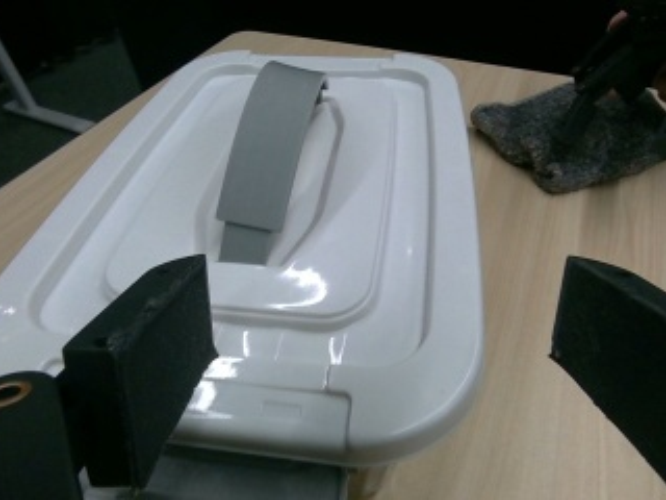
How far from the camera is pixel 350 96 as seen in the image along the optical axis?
0.252 m

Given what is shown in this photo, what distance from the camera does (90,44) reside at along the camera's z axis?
2.339 meters

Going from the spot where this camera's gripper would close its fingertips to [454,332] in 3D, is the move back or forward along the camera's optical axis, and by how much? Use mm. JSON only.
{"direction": "forward", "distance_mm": 24}

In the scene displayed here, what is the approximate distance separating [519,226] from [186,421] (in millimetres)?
311

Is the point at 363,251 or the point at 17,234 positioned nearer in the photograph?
the point at 363,251

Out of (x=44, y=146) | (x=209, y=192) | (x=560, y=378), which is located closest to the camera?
(x=209, y=192)

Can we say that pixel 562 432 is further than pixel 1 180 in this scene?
No

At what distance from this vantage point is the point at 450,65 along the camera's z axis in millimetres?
561

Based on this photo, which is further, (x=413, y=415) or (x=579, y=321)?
(x=413, y=415)

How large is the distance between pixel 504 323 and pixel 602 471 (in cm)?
9.7

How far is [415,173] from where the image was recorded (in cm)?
20.4

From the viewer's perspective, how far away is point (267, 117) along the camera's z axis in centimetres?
17.4

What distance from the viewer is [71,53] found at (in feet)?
7.462

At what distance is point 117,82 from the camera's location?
2055 millimetres

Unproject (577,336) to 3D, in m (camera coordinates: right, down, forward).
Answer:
(0.049, 0.017, 0.090)

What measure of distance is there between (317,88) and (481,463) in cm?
20.4

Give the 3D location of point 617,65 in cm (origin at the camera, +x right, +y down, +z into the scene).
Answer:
(22.3, -14.5, 34.6)

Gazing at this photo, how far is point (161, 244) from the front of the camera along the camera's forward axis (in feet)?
0.582

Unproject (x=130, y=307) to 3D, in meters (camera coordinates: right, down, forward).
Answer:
(-0.033, 0.009, 0.074)

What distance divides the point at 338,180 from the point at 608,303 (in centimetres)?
13.2

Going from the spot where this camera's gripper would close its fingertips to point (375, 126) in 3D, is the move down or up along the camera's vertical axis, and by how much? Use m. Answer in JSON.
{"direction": "up", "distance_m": 0.070}

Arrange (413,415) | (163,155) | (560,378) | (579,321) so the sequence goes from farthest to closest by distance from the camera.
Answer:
(560,378) > (163,155) > (413,415) > (579,321)

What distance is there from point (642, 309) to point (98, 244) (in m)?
0.178

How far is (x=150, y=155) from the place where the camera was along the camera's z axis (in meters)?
0.223

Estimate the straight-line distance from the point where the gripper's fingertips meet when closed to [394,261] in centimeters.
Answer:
5.4

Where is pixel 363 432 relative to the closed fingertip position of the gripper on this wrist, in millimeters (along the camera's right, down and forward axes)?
(-5, 41, 5)

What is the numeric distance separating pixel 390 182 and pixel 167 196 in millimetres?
98
